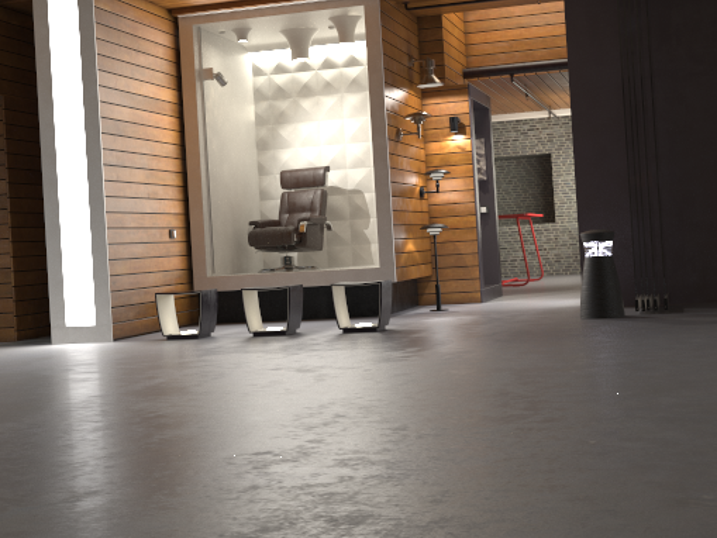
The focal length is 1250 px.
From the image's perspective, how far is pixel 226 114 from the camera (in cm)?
1278

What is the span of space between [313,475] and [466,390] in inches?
77.8

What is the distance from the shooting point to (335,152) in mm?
13416

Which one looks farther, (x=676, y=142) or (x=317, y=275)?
(x=317, y=275)

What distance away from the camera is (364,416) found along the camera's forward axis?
5005mm

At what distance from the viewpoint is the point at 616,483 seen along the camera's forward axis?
3.39 meters

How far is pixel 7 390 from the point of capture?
6843mm

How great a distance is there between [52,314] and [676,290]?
5.43m

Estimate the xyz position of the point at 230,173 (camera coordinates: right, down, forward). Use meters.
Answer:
(-1.32, -0.98, 12.82)

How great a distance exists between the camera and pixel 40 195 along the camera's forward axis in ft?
38.5

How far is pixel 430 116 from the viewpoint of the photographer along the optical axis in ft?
39.4

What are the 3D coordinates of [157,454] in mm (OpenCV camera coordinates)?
(-700, 642, 4342)

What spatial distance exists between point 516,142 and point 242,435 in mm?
16661

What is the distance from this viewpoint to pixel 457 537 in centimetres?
289

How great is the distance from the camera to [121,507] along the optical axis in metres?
3.45

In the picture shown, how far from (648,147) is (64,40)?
5.01m

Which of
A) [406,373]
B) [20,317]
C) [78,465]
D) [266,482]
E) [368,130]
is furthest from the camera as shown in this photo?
[368,130]

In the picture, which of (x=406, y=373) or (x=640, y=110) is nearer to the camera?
(x=406, y=373)

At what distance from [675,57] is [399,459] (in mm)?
7939

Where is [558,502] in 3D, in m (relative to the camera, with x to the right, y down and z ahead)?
(0.51, 0.59, 3.21)

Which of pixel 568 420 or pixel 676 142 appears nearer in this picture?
pixel 568 420

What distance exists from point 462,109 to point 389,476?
32.0 feet

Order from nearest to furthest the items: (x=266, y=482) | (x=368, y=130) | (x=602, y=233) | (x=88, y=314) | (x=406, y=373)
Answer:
(x=266, y=482)
(x=406, y=373)
(x=602, y=233)
(x=88, y=314)
(x=368, y=130)
